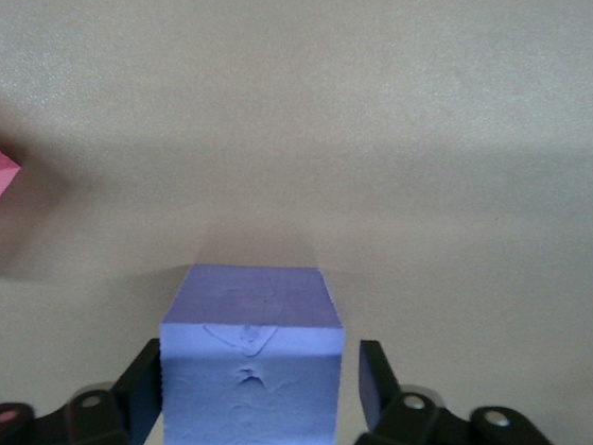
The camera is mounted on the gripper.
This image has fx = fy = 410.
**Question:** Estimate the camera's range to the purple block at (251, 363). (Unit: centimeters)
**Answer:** 13.1 centimeters

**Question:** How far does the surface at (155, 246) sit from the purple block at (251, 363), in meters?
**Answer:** 0.079 meters

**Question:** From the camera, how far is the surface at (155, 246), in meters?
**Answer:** 0.184 meters

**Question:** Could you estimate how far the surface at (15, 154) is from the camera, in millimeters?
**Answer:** 171 millimeters

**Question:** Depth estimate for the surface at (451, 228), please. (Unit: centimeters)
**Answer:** 19.1 centimeters

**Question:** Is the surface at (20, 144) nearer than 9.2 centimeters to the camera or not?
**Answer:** no

